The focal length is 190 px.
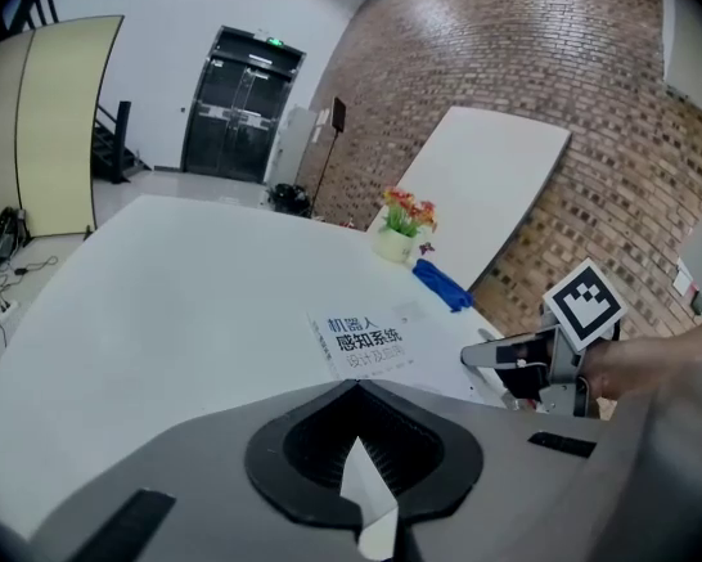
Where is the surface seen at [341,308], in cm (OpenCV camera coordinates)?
(-1.4, 3.9, 27.9)

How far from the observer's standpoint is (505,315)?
96.0 centimetres

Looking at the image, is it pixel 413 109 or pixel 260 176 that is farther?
pixel 260 176

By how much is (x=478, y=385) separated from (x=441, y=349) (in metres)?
0.082

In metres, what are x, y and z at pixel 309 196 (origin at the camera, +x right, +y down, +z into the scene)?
(-0.725, -1.477, 3.195)

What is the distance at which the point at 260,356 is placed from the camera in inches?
6.90

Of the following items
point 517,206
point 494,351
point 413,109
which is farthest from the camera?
point 413,109

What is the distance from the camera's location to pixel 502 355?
20.4cm

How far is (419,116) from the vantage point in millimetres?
1408

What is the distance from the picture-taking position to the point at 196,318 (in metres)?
0.174

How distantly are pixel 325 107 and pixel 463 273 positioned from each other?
3890 millimetres

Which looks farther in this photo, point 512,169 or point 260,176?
point 260,176

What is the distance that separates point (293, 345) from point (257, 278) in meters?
0.119

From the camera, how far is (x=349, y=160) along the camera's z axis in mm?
2273

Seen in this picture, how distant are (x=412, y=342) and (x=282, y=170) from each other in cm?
430.2

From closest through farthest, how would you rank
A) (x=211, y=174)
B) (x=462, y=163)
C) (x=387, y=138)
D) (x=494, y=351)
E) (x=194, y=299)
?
(x=194, y=299)
(x=494, y=351)
(x=462, y=163)
(x=387, y=138)
(x=211, y=174)

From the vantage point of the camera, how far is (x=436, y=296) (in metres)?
0.446

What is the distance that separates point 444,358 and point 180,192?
3.852 m

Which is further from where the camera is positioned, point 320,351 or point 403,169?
point 403,169

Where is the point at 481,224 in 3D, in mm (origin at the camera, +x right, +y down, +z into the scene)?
(687, -303, 894)

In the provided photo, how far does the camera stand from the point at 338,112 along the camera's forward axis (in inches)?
77.51

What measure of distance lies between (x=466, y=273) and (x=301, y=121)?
160.35 inches

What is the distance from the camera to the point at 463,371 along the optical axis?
25.5 cm
